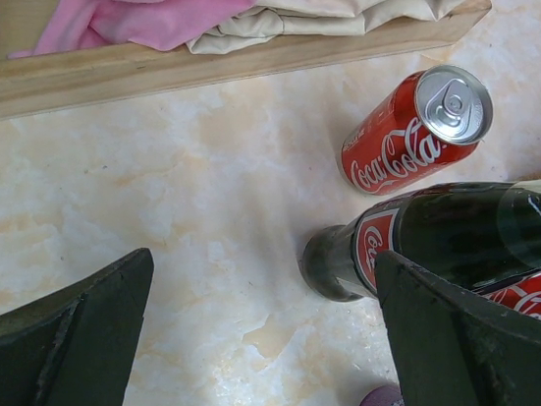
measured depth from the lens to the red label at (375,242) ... 0.192m
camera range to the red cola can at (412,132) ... 0.242m
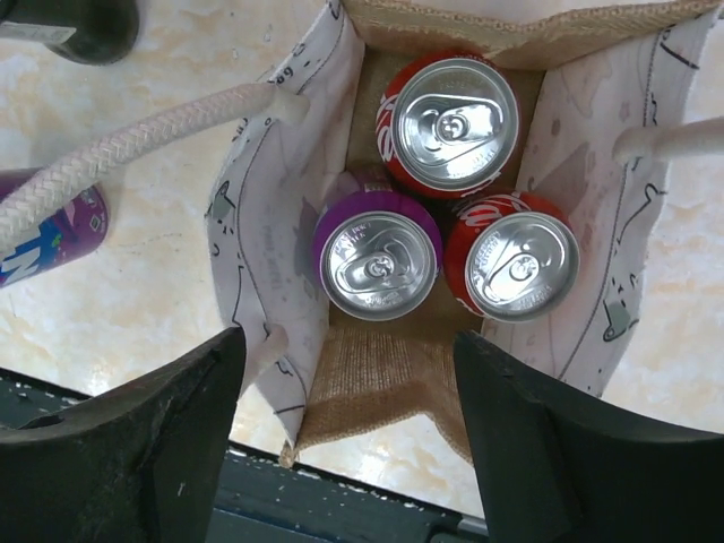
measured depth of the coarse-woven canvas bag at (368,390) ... 0.221m
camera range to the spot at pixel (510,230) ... 0.200m
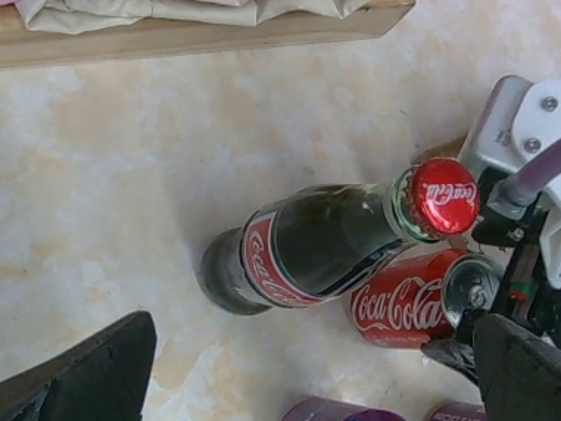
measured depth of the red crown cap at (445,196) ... 0.186m
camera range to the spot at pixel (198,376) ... 0.386m
